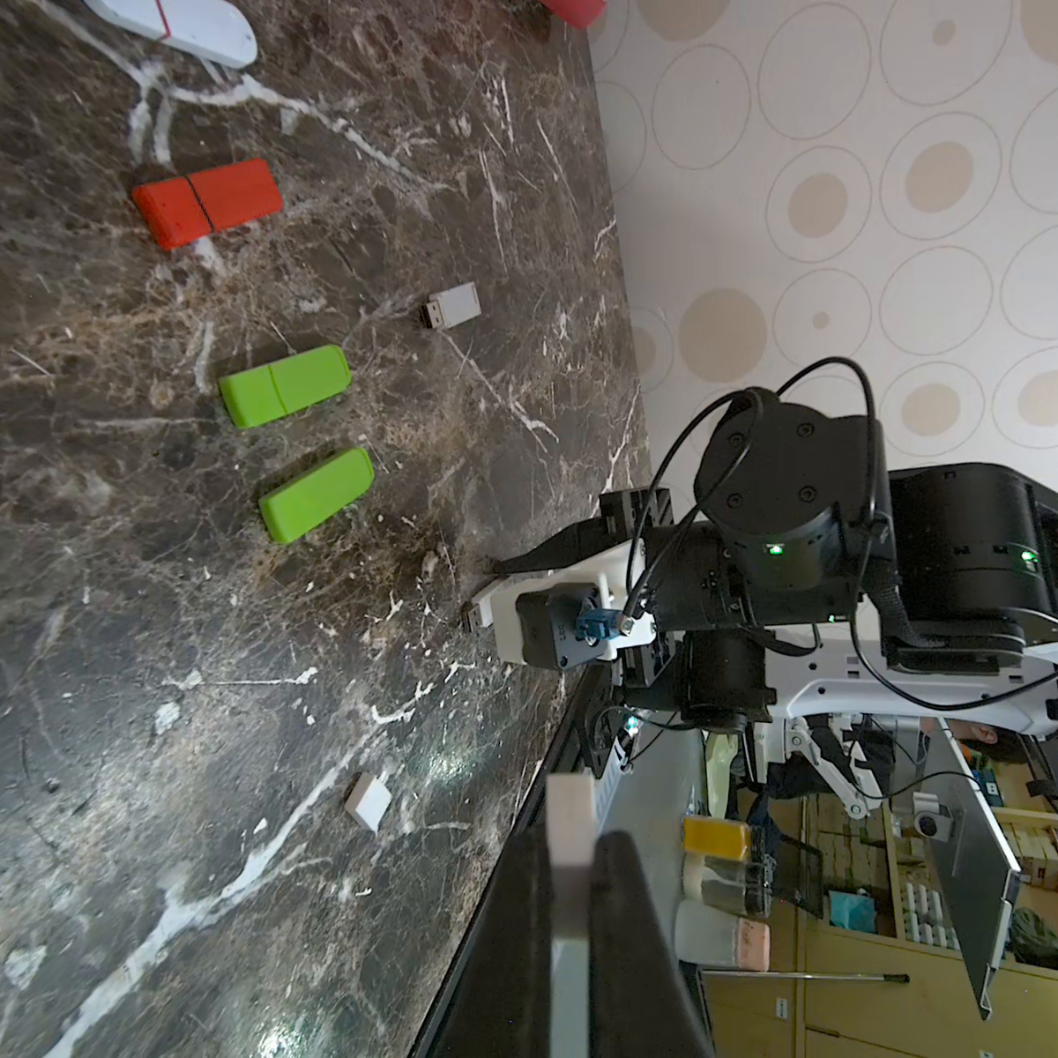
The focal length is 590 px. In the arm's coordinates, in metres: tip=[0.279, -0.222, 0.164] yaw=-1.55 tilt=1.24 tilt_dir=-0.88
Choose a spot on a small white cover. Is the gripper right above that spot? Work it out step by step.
Small white cover: at (572, 812)
Spot straight below the gripper: (32, 773)
Gap right in the image ≈ -0.003 m
Gap up in the image ≈ 0.009 m, ignoring height (the point only appears below the landing spot because of the viewpoint)
Image right, in the arm's axes = (cos(yaw), sin(yaw)) = (cos(-1.55), sin(-1.55)) = (0.021, -1.000)
Image up, in the arm's axes = (-sin(yaw), cos(yaw)) = (1.000, 0.021)
Move = gap right × image right + gap up × image up = -0.003 × (0.021, -1.000) + 0.009 × (1.000, 0.021) = (0.009, 0.003) m
Goal = tip + move = (0.279, -0.222) + (0.009, 0.003) = (0.288, -0.219) m
Distance to move = √(0.009² + 0.003²) = 0.009 m
Lined up (within 0.02 m)? 0.009 < 0.02, so yes
